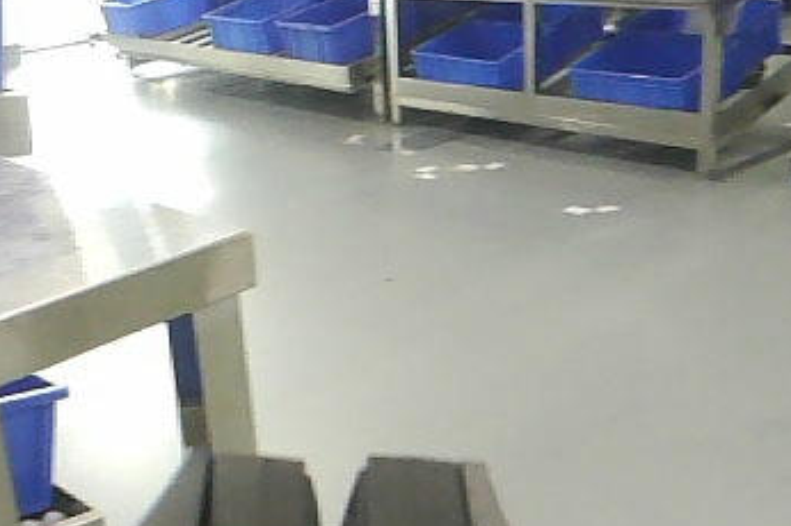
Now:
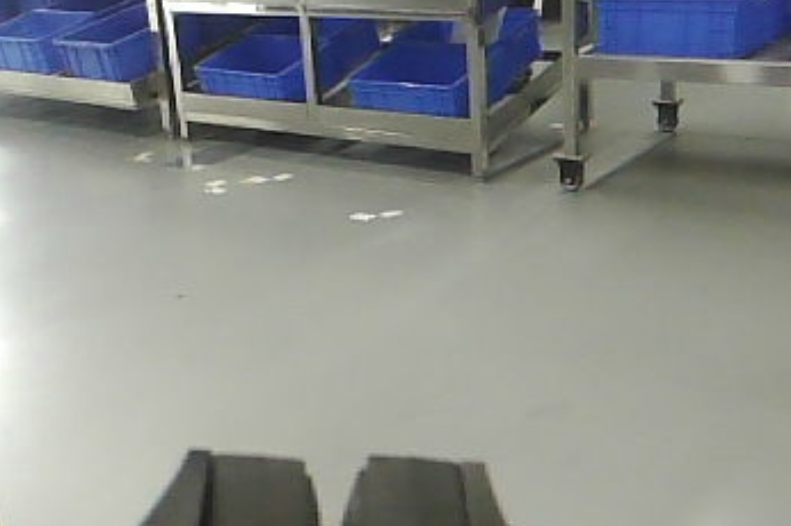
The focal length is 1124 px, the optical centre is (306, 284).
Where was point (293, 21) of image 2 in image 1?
[517, 8]
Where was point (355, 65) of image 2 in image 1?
[577, 54]
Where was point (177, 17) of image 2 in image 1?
[398, 1]
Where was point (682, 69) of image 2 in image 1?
out of view
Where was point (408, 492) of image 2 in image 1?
on the gripper
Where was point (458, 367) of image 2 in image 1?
[666, 368]
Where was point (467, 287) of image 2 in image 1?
[683, 287]
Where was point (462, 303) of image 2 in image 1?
[676, 303]
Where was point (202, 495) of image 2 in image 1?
on the gripper
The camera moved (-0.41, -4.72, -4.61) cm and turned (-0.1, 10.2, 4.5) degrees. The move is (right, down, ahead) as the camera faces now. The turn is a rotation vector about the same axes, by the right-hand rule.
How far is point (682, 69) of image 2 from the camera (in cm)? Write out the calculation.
Same point in image 1: out of view, so can't triangulate
Depth by eye ≈ 279.8 cm
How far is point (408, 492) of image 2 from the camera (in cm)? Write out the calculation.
Same point in image 1: it moves with the camera, so can't triangulate
Depth by eye ≈ 10.5 cm
